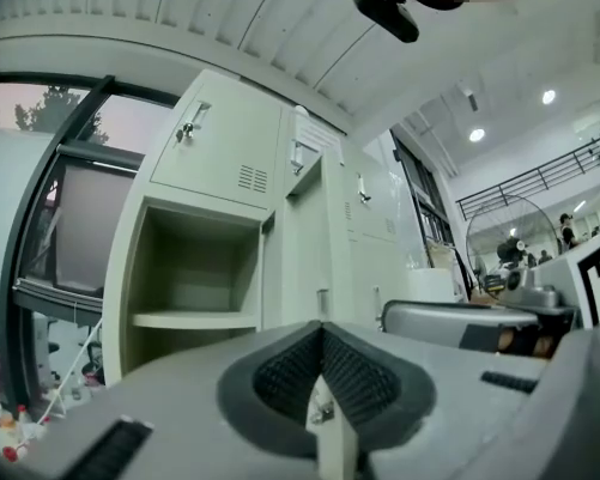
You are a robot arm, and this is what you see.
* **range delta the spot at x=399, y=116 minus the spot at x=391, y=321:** 1.15 m
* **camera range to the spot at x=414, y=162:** 4.39 m
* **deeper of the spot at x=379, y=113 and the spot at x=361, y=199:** The spot at x=379, y=113
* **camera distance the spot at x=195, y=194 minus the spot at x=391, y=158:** -1.80 m
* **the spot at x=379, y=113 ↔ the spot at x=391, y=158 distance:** 1.03 m
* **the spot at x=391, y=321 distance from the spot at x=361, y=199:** 0.59 m
